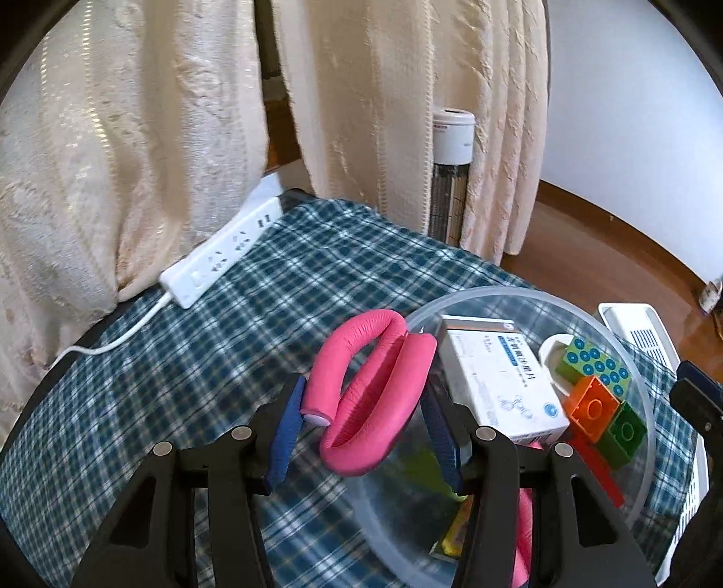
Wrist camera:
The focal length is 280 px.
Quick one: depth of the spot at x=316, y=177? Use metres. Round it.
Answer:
Somewhere near 0.41 m.
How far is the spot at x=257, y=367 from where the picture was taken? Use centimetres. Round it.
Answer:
Estimated at 21 cm.
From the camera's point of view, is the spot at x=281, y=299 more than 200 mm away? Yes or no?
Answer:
yes
